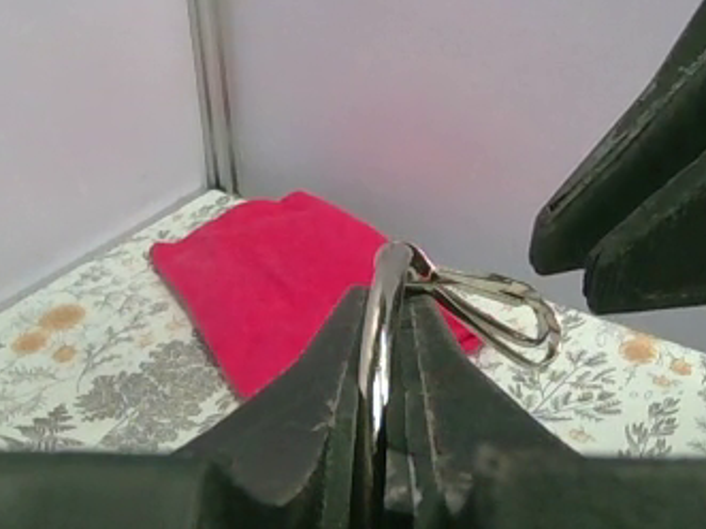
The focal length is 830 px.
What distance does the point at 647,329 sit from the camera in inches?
30.12

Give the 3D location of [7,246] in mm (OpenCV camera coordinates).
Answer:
(-328, -18, 805)

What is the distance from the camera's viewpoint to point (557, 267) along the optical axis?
0.165 m

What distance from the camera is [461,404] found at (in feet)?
0.304

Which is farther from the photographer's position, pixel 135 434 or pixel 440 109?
pixel 440 109

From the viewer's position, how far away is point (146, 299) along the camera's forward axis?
31.22 inches

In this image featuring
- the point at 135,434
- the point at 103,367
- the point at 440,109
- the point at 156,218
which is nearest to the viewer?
the point at 135,434

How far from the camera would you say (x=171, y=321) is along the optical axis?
2.501 ft

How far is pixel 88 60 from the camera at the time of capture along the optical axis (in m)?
0.813

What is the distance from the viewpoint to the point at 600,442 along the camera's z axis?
0.620m

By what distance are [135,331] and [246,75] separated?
12.99 inches

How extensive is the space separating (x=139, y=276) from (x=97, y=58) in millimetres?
220

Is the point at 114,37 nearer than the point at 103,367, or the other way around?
the point at 103,367

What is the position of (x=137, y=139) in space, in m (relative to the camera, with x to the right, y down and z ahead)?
(-0.231, -0.135, 0.898)

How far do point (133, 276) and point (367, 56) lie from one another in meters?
0.317

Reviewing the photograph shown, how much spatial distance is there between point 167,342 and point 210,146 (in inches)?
12.72

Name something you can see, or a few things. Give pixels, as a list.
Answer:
- large silver keyring (387, 293)

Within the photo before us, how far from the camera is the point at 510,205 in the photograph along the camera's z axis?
80.8 centimetres
